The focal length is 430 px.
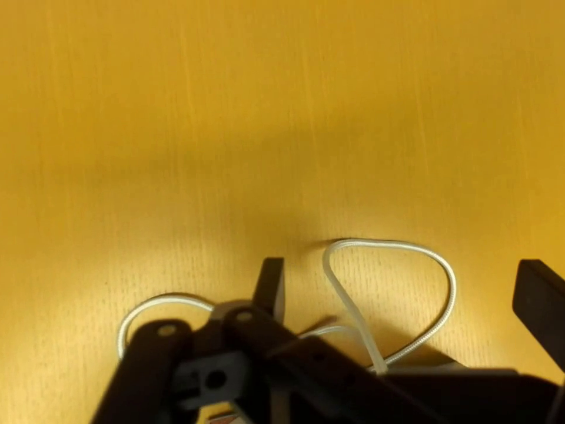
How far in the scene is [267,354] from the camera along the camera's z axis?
9.7cm

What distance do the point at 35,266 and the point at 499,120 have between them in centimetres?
42.8

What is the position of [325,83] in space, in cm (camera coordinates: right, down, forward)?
(3.9, -11.5, 38.7)

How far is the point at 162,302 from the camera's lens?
37.5 cm

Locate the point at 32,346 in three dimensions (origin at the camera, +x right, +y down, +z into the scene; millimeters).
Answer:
(-202, 110, 371)

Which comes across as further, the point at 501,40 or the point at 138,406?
the point at 501,40

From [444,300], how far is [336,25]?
0.888 feet

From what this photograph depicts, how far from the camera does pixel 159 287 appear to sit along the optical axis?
377mm

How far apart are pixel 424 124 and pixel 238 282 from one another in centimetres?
22.2

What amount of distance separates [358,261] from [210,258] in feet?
0.430

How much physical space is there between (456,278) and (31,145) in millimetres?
385

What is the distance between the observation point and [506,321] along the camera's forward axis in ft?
1.287

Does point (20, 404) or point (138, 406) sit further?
point (20, 404)

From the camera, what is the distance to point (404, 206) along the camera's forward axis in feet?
1.277

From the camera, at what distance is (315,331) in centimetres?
37.9

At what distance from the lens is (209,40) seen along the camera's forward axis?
38.1cm

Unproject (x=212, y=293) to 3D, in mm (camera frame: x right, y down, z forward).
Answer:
(-60, 71, 380)

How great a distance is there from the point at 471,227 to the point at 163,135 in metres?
0.289

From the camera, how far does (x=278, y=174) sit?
0.384 metres

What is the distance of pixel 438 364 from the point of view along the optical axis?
389 mm

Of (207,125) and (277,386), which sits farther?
(207,125)
